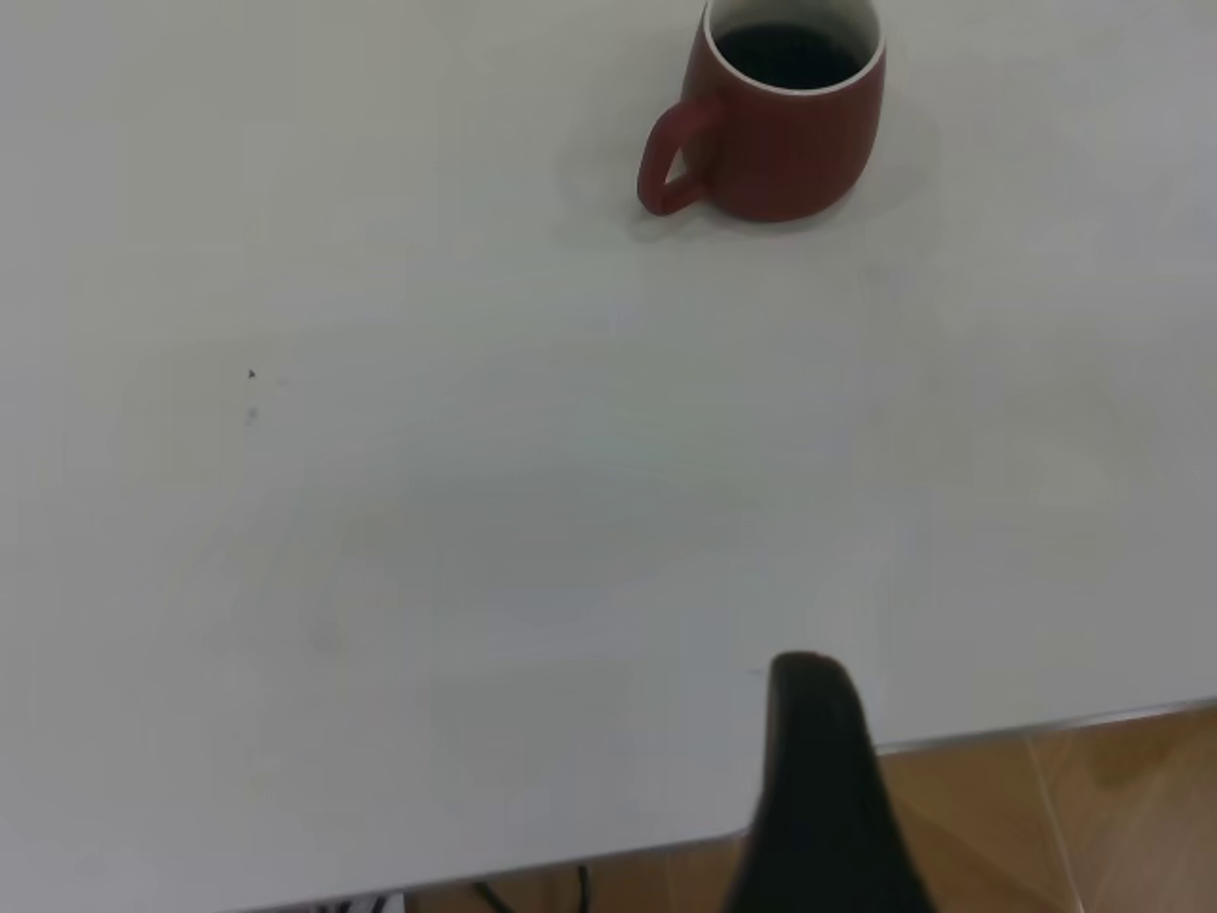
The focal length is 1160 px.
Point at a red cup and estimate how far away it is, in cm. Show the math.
Position in the image: (792, 113)
Edges: (666, 111), (879, 111)
Span in pixels = 879 - 666 = 213 px
Real span: about 9.9 cm
Distance = focal length * real span / span in pixels = 1160 * 9.9 / 213 = 53.9 cm
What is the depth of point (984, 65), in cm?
62.2
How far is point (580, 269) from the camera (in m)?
0.569
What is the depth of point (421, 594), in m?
0.498
